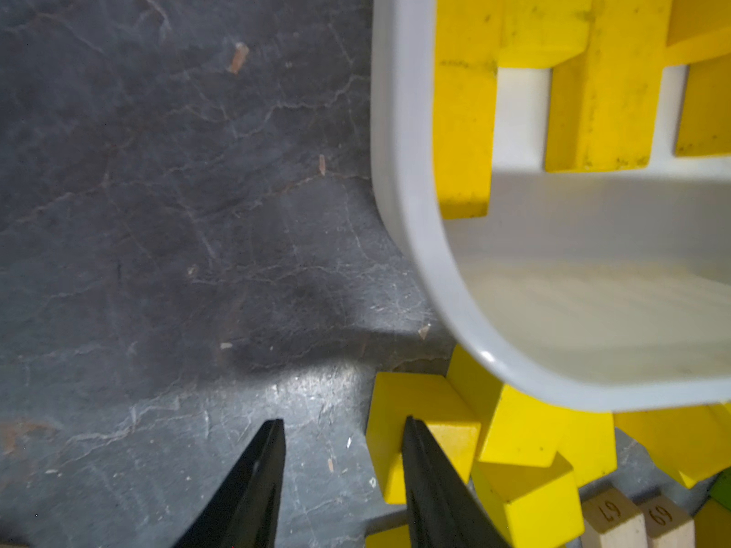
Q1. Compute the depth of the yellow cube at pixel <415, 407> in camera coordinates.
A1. 0.108 meters

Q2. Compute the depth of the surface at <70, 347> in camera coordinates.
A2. 0.094 meters

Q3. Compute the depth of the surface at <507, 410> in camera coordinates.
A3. 0.108 meters

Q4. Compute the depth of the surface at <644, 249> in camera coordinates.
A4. 0.137 meters

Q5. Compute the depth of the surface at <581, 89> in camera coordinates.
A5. 0.104 meters

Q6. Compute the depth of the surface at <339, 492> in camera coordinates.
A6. 0.131 meters

